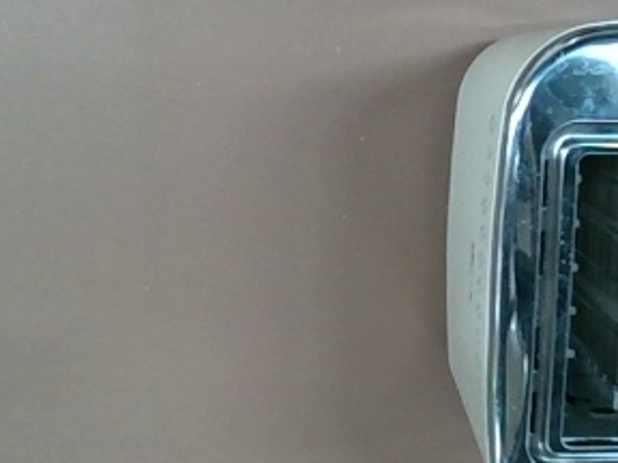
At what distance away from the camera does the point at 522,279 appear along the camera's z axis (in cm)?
37.4

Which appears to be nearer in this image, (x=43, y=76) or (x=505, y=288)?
(x=505, y=288)

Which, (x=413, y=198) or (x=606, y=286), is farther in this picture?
(x=413, y=198)

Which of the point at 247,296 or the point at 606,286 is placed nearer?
the point at 606,286

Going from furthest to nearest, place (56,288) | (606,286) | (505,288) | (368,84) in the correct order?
(56,288)
(368,84)
(606,286)
(505,288)

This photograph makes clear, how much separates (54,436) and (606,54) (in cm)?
44.6

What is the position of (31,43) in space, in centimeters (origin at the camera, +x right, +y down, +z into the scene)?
(-17.6, -12.0, 53.5)

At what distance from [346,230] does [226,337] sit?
0.363 feet

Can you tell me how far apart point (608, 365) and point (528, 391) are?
5.8 cm

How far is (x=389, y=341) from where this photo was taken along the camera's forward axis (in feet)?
1.859

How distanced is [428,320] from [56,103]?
11.13 inches

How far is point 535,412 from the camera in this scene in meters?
0.387

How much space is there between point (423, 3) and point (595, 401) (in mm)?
265

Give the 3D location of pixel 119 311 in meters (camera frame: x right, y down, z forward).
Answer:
(-0.128, 0.054, 0.569)

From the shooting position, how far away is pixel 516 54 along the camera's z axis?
40.5cm

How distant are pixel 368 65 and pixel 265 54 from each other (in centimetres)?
6.6

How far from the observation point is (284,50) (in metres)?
0.530

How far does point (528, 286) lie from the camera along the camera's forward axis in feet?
1.228

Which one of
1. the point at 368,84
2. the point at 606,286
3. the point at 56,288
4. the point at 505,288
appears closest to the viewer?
the point at 505,288

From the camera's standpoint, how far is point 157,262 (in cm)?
56.1

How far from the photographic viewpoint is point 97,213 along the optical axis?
1.823 ft

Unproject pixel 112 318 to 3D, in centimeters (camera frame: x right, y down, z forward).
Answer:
(-13.2, 5.9, 57.0)

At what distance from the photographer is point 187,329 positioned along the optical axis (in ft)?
1.870
